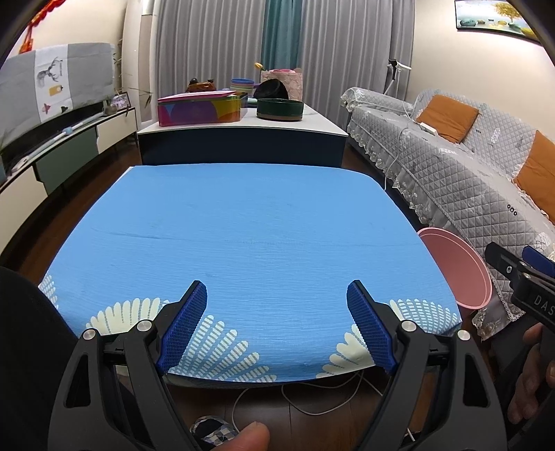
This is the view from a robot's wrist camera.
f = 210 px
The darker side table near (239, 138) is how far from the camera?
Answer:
50.2 centimetres
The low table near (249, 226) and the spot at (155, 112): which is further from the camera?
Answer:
The spot at (155, 112)
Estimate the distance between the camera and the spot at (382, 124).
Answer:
113.6 centimetres
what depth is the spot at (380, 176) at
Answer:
131.0 centimetres
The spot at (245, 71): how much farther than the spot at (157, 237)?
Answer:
146.5 centimetres
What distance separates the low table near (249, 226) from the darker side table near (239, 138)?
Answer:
27.8 centimetres
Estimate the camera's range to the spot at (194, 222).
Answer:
33.5 centimetres
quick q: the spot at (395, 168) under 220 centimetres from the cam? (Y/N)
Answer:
Y
